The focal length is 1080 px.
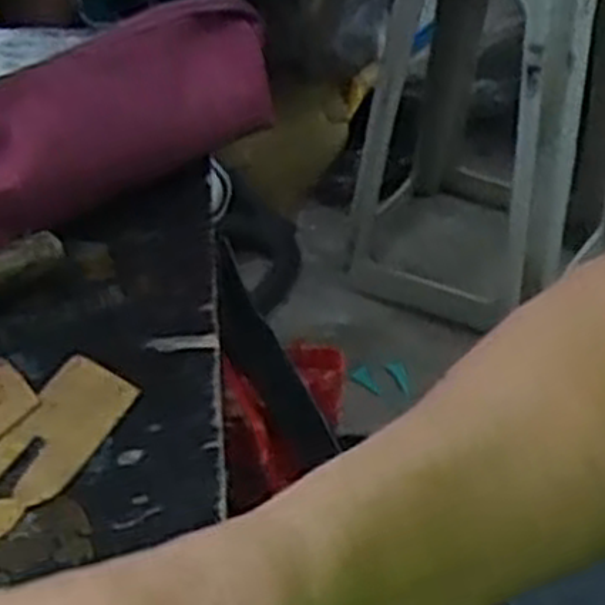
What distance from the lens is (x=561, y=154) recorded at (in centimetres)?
152.9

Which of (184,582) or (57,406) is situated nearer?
(184,582)

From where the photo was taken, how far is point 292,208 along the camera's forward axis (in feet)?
6.209

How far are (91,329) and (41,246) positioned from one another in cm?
4.6

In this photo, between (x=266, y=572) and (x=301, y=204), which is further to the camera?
(x=301, y=204)

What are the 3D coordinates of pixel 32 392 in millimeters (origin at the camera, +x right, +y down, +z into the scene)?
(-109, 36, 433)

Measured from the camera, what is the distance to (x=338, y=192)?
192.4 cm

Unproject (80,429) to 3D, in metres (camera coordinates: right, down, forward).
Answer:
(-0.087, 0.049, 0.417)

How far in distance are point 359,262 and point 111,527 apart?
1369mm

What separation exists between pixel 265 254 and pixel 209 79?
48.24 inches

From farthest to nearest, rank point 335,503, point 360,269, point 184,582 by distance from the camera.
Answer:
point 360,269 > point 335,503 > point 184,582

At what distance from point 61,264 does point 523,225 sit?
3.748 feet

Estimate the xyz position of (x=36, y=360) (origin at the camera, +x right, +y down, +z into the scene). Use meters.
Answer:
(-0.113, 0.025, 0.455)

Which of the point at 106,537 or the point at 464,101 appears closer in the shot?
the point at 106,537

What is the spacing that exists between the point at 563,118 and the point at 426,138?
1.479 feet

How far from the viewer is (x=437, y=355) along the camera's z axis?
1.635 m

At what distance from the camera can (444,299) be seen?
1.714 m

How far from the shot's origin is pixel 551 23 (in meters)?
1.362

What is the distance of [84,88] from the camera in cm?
51.8

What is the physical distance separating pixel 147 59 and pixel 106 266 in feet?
0.354

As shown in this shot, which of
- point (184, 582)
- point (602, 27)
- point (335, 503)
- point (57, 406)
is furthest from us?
point (602, 27)

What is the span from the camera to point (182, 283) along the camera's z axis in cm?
49.7

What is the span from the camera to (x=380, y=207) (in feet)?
5.900
